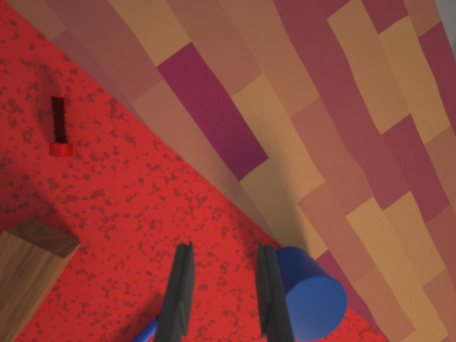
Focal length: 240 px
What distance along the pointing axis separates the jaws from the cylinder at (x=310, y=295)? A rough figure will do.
0.02 m
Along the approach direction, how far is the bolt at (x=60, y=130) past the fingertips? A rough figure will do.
0.07 m
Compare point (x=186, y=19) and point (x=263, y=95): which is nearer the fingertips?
point (x=263, y=95)
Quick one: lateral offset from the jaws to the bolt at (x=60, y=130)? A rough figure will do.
left by 0.10 m
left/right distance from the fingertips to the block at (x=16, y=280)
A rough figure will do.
left by 0.13 m
